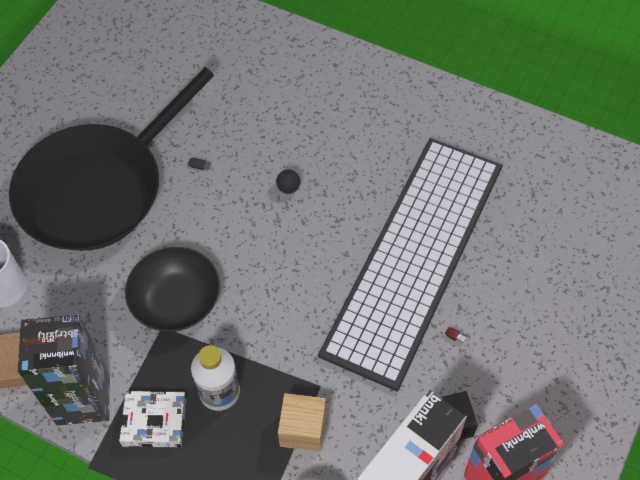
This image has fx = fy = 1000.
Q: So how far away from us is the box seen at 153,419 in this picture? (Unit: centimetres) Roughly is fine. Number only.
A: 143
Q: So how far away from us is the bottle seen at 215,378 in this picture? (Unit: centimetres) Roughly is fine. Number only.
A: 137
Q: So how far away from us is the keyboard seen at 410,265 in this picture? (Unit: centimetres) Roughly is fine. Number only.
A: 156
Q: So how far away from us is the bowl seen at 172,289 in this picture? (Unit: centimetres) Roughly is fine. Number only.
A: 155
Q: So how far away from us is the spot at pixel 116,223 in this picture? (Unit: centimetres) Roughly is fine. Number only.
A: 162
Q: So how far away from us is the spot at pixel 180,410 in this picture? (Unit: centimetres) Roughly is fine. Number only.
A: 143
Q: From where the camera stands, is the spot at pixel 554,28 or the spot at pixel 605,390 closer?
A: spot at pixel 605,390
